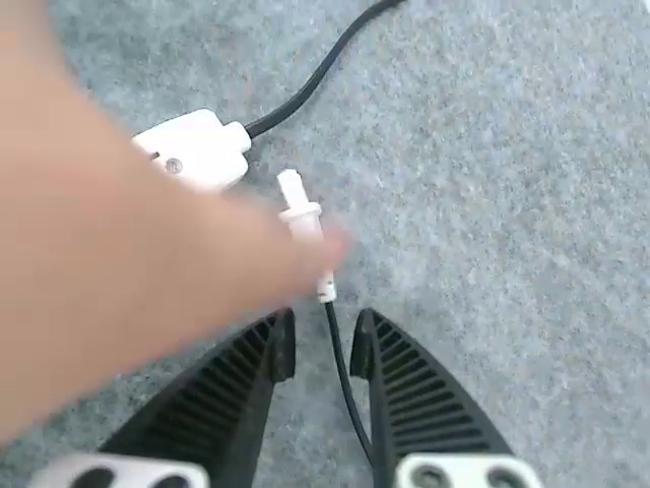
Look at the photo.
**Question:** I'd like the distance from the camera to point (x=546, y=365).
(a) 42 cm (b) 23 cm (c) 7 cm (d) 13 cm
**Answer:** b

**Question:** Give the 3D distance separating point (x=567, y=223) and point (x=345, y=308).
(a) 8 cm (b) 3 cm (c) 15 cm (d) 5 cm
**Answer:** c

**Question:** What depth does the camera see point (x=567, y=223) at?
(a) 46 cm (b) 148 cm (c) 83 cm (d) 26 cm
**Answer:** d

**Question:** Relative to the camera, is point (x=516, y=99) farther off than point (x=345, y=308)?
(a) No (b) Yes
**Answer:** b

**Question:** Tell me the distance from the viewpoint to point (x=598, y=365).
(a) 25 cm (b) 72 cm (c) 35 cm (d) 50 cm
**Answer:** a

